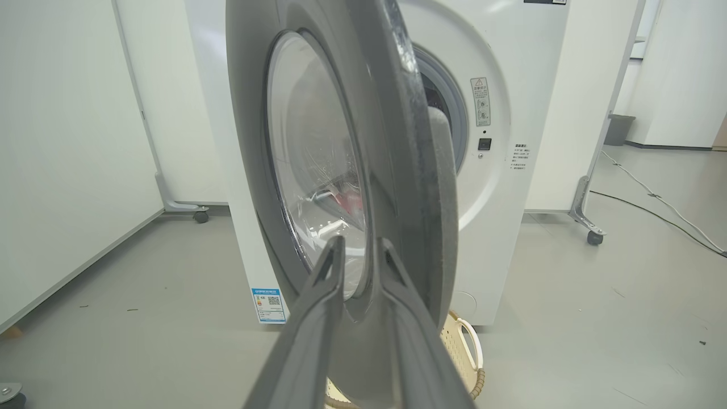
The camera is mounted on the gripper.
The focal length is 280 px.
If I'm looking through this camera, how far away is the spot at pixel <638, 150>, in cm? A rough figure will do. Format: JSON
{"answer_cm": 244}
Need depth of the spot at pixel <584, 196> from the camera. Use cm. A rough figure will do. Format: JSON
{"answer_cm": 111}
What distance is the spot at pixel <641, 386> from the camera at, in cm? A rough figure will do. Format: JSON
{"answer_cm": 53}
